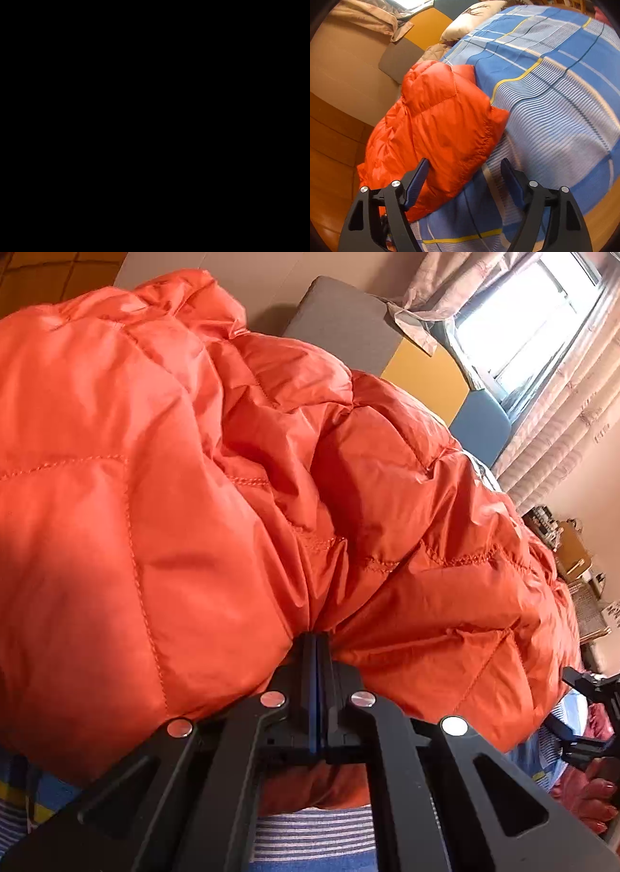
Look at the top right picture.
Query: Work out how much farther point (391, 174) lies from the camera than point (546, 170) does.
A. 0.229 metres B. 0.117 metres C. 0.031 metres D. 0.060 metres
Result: D. 0.060 metres
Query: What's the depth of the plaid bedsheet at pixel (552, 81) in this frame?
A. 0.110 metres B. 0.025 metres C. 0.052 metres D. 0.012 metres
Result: A. 0.110 metres
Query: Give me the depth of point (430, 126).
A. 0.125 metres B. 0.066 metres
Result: A. 0.125 metres
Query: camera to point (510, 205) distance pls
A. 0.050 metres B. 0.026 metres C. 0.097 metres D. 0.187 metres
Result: C. 0.097 metres
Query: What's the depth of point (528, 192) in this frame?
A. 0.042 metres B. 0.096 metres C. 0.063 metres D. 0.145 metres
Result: C. 0.063 metres
